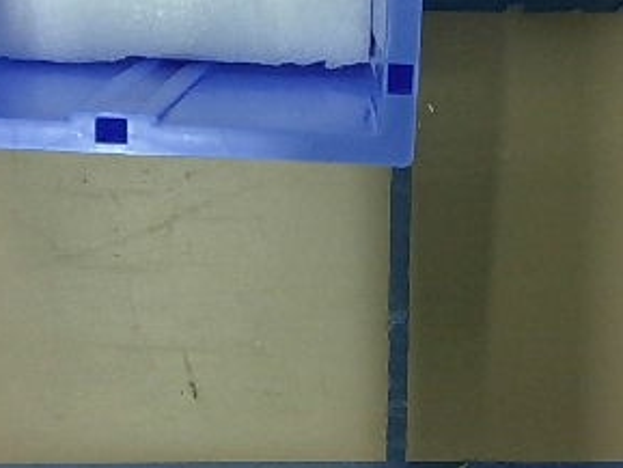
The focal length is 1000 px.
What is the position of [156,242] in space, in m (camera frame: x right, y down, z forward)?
(-0.075, 0.004, 0.490)

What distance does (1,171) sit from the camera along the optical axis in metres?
0.482

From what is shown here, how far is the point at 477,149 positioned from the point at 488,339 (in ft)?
0.318

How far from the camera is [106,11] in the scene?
42.3 cm

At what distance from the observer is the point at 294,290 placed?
0.495 meters

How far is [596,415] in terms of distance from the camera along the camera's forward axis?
1.675 feet

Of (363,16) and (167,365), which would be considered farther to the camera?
(167,365)

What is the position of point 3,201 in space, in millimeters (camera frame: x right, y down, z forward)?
(-147, -16, 486)

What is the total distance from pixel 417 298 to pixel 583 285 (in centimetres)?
8.2

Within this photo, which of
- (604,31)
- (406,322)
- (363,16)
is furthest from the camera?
(406,322)

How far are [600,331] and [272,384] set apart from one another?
0.166m

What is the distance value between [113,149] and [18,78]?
0.313ft

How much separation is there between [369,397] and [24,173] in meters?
0.202

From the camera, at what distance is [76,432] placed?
0.520 meters

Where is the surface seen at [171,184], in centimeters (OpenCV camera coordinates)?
(-6.7, -2.4, 48.1)

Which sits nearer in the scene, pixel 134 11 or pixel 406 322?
pixel 134 11

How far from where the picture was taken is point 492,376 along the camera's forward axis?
0.505 m

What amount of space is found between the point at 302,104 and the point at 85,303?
0.593ft

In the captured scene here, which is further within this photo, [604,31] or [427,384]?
[427,384]

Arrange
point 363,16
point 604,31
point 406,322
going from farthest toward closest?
point 406,322 > point 604,31 > point 363,16

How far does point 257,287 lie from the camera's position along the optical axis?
0.495 m

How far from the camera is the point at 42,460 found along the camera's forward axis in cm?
52.5

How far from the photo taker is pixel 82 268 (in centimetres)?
49.5
